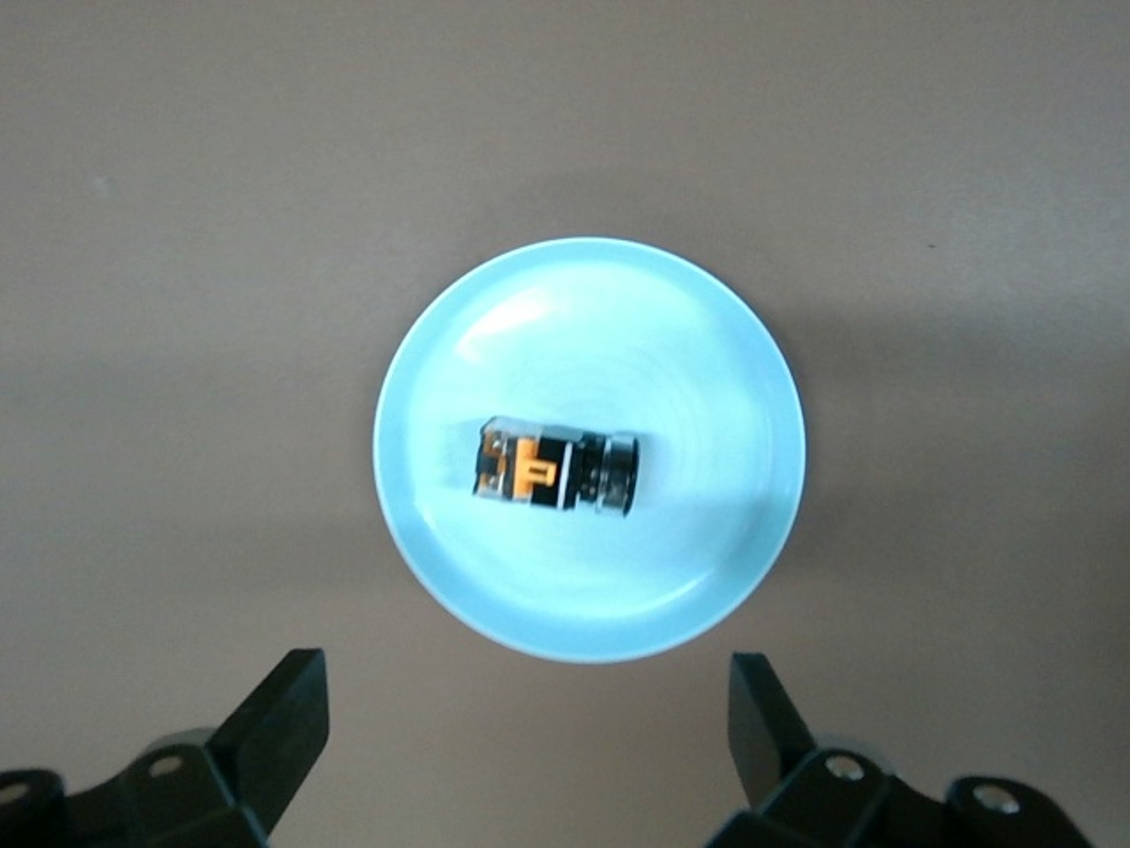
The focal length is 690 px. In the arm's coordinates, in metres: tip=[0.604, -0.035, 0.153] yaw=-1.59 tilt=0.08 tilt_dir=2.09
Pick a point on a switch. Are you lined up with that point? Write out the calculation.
Switch: at (555, 470)
Going straight down, the gripper lands at: (571, 524)
Error right in the image: about -0.004 m
Error up in the image: about 0.031 m
Image right, in the arm's axes = (cos(yaw), sin(yaw)) = (cos(-1.59), sin(-1.59)) = (-0.019, -1.000)
Image up, in the arm's axes = (-sin(yaw), cos(yaw)) = (1.000, -0.019)
Move = error right * image right + error up * image up = -0.004 * (-0.019, -1.000) + 0.031 * (1.000, -0.019) = (0.031, 0.003) m
New position = tip + move = (0.604, -0.035) + (0.031, 0.003) = (0.635, -0.032) m
Length of the move = sqrt(0.031^2 + 0.003^2) = 0.031 m
Lined up (within 0.02 m)? 0.031 >= 0.02, so no
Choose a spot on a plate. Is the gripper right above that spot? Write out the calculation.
Plate: at (585, 590)
Going straight down, the gripper lands at: (571, 524)
Error right in the image: about 0.005 m
Error up in the image: about -0.032 m
Image right, in the arm's axes = (cos(yaw), sin(yaw)) = (cos(-1.59), sin(-1.59)) = (-0.019, -1.000)
Image up, in the arm's axes = (-sin(yaw), cos(yaw)) = (1.000, -0.019)
Move = error right * image right + error up * image up = 0.005 * (-0.019, -1.000) + (-0.032) * (1.000, -0.019) = (-0.032, -0.004) m
New position = tip + move = (0.604, -0.035) + (-0.032, -0.004) = (0.572, -0.039) m
Length of the move = sqrt((-0.032)^2 + (-0.004)^2) = 0.032 m
Lined up (within 0.02 m)? 0.032 >= 0.02, so no
